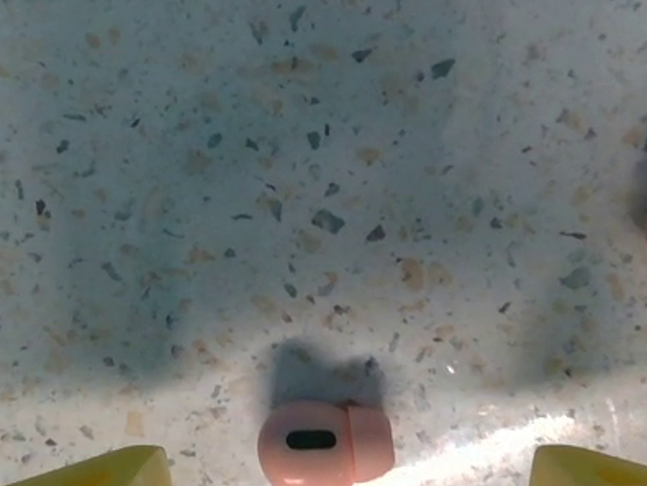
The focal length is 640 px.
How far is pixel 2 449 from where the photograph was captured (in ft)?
0.372

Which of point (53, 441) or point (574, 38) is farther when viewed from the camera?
point (53, 441)

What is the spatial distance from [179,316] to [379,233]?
0.035m

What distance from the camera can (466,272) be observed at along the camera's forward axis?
0.330 ft

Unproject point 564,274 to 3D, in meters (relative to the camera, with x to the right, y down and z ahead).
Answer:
(0.038, 0.005, 0.100)

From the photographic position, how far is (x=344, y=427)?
0.327 ft

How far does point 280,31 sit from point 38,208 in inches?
1.84

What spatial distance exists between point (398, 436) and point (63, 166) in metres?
0.070

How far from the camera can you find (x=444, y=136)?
95mm

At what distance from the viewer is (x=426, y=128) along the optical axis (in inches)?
3.72

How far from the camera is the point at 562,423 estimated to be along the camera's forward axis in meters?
0.107

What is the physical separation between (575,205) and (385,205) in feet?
0.095

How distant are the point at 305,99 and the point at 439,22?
22 mm

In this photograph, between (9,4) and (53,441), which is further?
(53,441)

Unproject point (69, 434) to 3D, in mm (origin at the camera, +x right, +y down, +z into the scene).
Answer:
(-44, 33, 112)

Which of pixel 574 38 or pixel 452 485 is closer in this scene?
pixel 574 38

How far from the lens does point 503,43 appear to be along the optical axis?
91 millimetres

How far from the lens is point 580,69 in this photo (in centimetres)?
9.1

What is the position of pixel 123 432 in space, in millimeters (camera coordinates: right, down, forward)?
(-34, 33, 111)

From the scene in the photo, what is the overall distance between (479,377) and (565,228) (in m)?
0.028

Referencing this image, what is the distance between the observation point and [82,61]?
0.094 m
